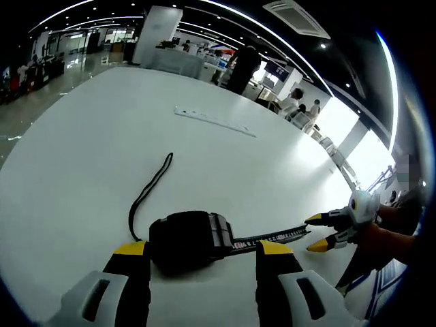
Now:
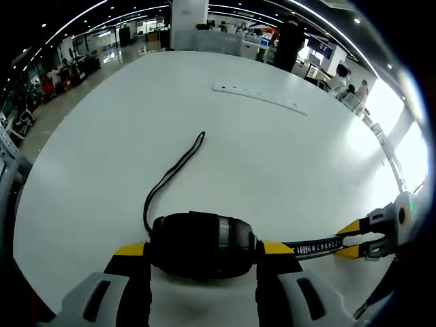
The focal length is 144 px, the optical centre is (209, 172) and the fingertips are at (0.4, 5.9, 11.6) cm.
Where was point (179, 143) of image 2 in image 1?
[145, 163]
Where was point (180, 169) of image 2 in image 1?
[155, 185]
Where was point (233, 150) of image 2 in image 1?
[197, 169]
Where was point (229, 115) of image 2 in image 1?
[191, 138]
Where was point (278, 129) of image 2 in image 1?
[233, 151]
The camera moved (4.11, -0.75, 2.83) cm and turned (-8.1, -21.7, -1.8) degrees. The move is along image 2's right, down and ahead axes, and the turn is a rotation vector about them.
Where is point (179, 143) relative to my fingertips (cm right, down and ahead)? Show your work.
Match in image 1: (145, 163)
Lens distortion: too large to triangulate
Estimated depth: about 22.9 cm
Right of the camera: about -4.9 cm
Down from the camera: about -4.7 cm
From the fingertips = (right, down, depth) - fingertips = (-4.9, -4.7, 22.9) - (0.4, 5.9, 11.6) = (-5.3, -10.6, 11.3) cm
Would closing now pinch that exact spot? no
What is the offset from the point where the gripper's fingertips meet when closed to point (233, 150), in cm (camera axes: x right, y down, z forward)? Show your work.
Match in image 1: (197, 169)
Lens distortion: small
Corrected for the turn = (197, 169) rotated by (8.1, 21.7, 1.8) degrees = (254, 148)
Shift in x = 254 - 233 = 21 px
Pixels from centre = 254 - 209 = 45 px
Depth = (focal length * move right - pixels from centre * move ahead) / shift = (144 * 4.11 - 45 * 2.83) / 21 = (591.84 - 127.35) / 21 = 464.49 / 21 = 22.1 cm
Right of the camera = (x - centre x) * depth / focal length = (233 - 209) * 22.1 / 144 = 3.7 cm
Down from the camera = (y - centre y) * depth / focal length = (150 - 172) * 22.1 / 144 = -3.4 cm
From the fingertips = (right, down, depth) - fingertips = (3.7, -3.4, 22.1) - (0.4, 5.9, 11.6) = (3.3, -9.3, 10.5) cm
Would closing now pinch that exact spot? no
